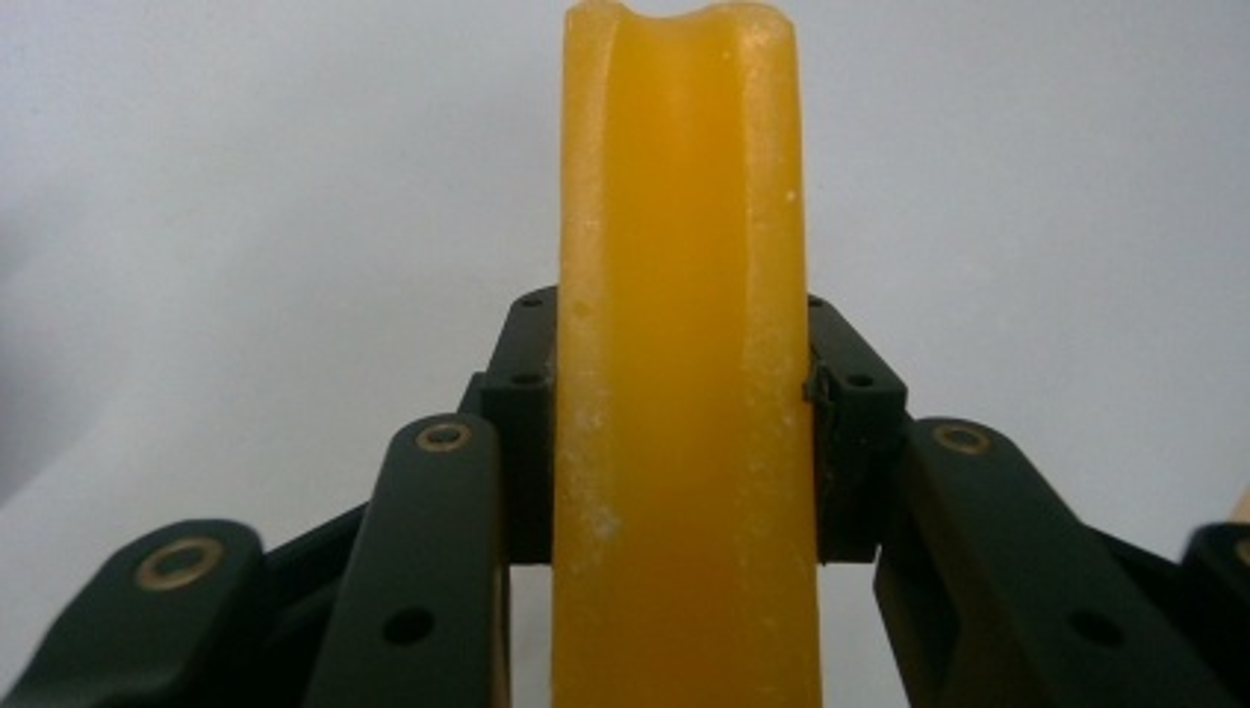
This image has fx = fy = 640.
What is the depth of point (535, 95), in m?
0.207
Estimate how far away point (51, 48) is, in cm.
19.4
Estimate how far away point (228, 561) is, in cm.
5.9
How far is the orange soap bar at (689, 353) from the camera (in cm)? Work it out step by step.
True size ≈ 3.3 cm
Endpoints: (558, 353), (806, 353)
Size in the image = 806 − 558 = 248 px
Depth = focal length × true size ÷ size in the image = 640 × 3.3 ÷ 248 = 8.5 cm
